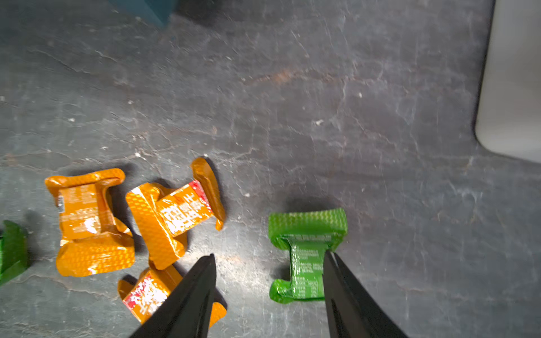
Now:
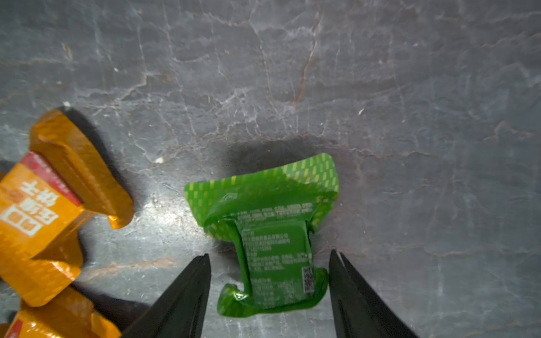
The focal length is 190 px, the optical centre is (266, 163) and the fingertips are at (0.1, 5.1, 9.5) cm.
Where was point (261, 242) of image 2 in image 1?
[302, 253]
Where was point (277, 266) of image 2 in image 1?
[309, 270]
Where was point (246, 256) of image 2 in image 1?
[292, 261]
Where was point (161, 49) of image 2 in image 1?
[263, 138]
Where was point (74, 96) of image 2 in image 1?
[211, 152]
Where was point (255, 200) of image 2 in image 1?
[299, 228]
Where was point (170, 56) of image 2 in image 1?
[266, 142]
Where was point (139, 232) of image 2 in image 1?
[224, 235]
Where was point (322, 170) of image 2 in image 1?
[339, 217]
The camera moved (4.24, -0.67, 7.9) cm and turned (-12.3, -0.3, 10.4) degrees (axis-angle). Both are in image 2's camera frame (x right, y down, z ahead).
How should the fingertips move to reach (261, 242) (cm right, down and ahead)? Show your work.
Match in image 1: (302, 253)
Lens distortion: small
Without the rotation = (302, 253) rotated by (12.3, 0.3, -10.4) degrees = (312, 200)
Shift in x = 312 - 261 = 51 px
Pixels from centre = 312 - 266 = 46 px
Depth = (focal length * move right - pixels from centre * move ahead) / shift = (190 * 4.24 - 46 * 7.9) / 51 = (805.6 - 363.4) / 51 = 442.2 / 51 = 8.7 cm
Right of the camera ≈ -0.2 cm
Down from the camera ≈ 3.4 cm
From the fingertips = (right, down, depth) - fingertips = (-0.2, 3.4, 8.7) - (0.1, 5.1, 9.5) = (-0.3, -1.7, -0.8) cm
If I closed now, would that point be between the fingertips? no
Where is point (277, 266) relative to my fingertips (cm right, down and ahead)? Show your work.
Match in image 1: (309, 270)
Lens distortion: small
Without the rotation = (309, 270) rotated by (12.3, 0.3, -10.4) degrees = (320, 213)
Shift in y = 213 - 266 = -53 px
Pixels from centre = 213 - 163 = 50 px
Depth = (focal length * move down - pixels from centre * move ahead) / shift = (190 * (-0.67) - 50 * 7.9) / (-53) = (-127.3 - 395) / (-53) = -522.3 / (-53) = 9.9 cm
Right of the camera ≈ 0.6 cm
Down from the camera ≈ 5.0 cm
From the fingertips = (right, down, depth) - fingertips = (0.6, 5.0, 9.9) - (0.1, 5.1, 9.5) = (0.5, -0.1, 0.4) cm
If I closed now, would that point be between the fingertips? yes
